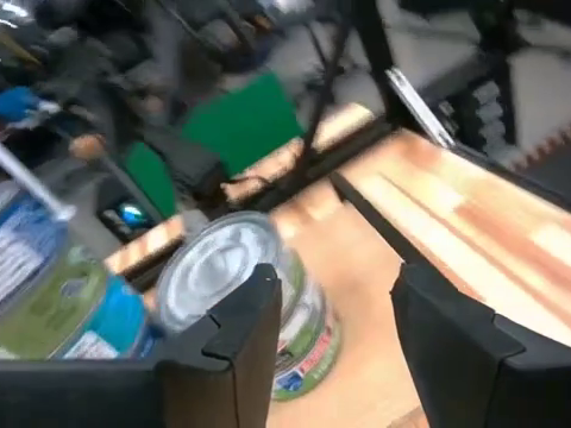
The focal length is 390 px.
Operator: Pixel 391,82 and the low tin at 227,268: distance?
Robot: 0.577 meters
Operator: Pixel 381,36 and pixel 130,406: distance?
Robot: 0.705 meters
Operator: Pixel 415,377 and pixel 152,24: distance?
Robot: 0.290 meters
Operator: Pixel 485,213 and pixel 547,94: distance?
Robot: 1.901 meters
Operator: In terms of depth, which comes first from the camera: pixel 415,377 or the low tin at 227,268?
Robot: pixel 415,377
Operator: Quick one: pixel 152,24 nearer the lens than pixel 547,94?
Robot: yep
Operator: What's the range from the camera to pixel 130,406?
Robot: 0.037 meters
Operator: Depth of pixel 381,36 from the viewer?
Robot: 0.642 meters
